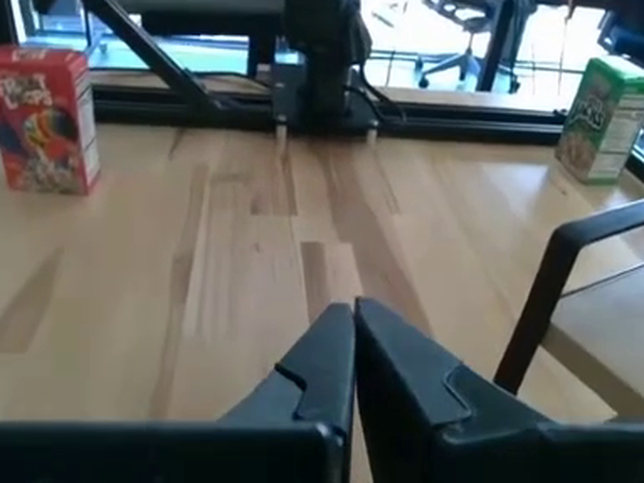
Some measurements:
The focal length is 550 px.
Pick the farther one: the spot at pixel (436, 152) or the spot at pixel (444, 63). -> Of the spot at pixel (436, 152) and the spot at pixel (444, 63), the one sitting further away is the spot at pixel (444, 63).
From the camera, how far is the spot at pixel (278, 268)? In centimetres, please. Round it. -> Looking through the camera, the spot at pixel (278, 268) is about 44 cm away.
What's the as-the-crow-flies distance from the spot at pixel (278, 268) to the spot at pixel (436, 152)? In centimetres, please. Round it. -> The 3D distance between the spot at pixel (278, 268) and the spot at pixel (436, 152) comes to 30 cm.
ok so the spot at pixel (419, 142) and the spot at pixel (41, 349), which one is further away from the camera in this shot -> Comparing the spot at pixel (419, 142) with the spot at pixel (41, 349), the object at greater depth is the spot at pixel (419, 142).
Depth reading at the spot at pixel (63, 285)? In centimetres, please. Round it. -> The spot at pixel (63, 285) lies at roughly 39 cm from the camera.
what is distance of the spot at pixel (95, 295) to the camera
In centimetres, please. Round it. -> The picture puts the spot at pixel (95, 295) at a depth of 39 cm.
